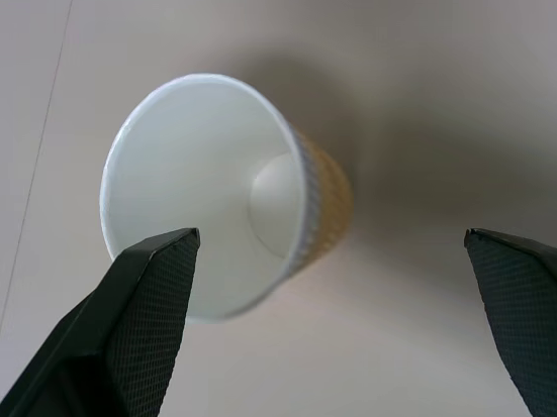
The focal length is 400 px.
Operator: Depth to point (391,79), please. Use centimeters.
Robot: 17.5 cm
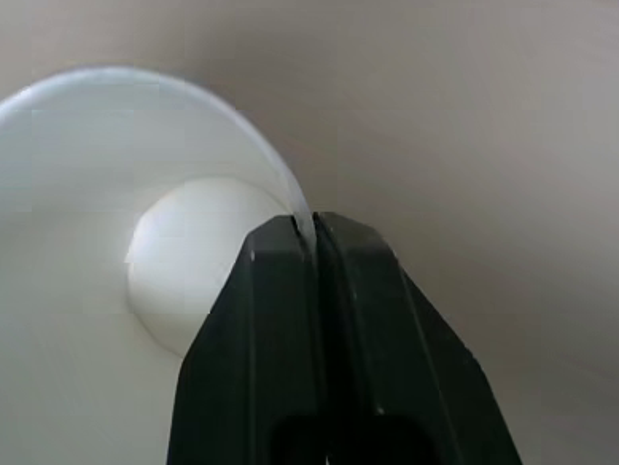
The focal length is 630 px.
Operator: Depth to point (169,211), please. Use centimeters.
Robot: 15.7 cm
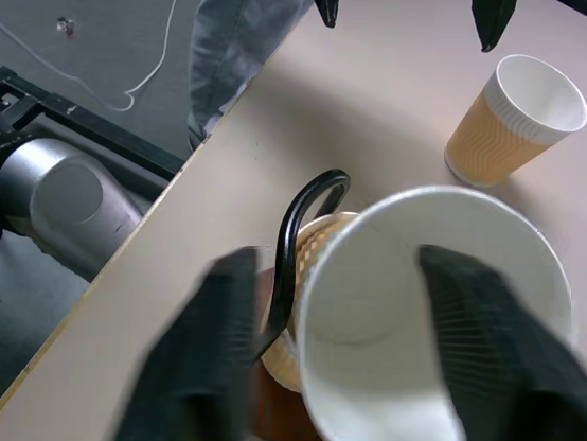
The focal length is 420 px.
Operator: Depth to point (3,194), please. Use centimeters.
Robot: 34.7 cm
